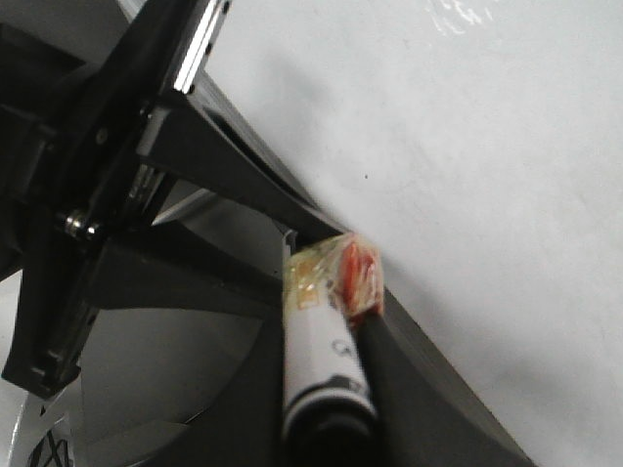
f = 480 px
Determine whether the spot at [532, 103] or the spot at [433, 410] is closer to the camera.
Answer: spot at [433, 410]
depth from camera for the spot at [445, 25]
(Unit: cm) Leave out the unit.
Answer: 20
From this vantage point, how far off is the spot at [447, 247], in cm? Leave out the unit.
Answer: 21
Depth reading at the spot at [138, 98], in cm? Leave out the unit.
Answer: 14
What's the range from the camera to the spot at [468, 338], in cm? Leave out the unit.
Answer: 21
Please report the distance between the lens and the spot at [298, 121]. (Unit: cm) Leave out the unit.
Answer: 27
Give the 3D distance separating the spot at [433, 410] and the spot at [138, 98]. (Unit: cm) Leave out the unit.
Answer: 12
